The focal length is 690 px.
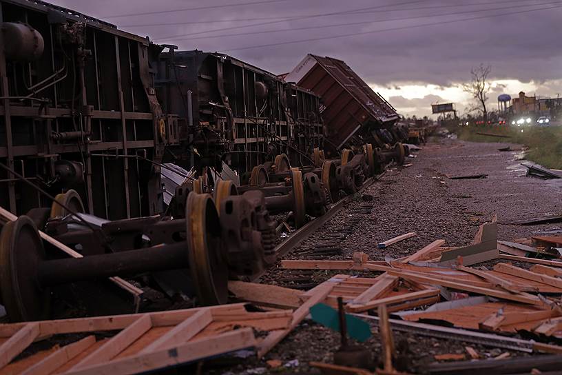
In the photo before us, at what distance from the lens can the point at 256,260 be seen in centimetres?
518

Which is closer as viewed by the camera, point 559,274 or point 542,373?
point 542,373

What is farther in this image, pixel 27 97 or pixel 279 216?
pixel 279 216

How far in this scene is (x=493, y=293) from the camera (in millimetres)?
5547

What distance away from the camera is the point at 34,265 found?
205 inches

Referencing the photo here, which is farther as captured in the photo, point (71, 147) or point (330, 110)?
point (330, 110)

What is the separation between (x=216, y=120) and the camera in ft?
41.5

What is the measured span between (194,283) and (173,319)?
0.31 m

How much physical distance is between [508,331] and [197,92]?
8.55 m

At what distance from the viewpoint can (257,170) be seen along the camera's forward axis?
1327 centimetres

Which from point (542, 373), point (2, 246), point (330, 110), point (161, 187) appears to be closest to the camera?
point (542, 373)

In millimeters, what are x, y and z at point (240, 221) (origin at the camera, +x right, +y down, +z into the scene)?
(-295, 250, 5082)

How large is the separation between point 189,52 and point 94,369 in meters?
9.46

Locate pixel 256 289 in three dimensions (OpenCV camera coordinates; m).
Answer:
(-0.20, 0.85, 5.75)

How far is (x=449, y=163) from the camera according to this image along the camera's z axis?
1186 inches

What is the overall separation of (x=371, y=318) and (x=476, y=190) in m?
12.5

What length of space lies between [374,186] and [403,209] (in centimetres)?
579

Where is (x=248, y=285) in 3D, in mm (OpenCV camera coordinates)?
(-270, 826, 5836)

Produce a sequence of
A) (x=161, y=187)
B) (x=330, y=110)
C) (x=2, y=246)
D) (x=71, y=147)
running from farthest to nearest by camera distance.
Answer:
(x=330, y=110) → (x=161, y=187) → (x=71, y=147) → (x=2, y=246)

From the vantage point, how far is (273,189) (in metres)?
11.0

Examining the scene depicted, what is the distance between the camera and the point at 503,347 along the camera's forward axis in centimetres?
439

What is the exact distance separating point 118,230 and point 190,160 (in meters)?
6.43

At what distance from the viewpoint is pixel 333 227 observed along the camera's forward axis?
11055 millimetres
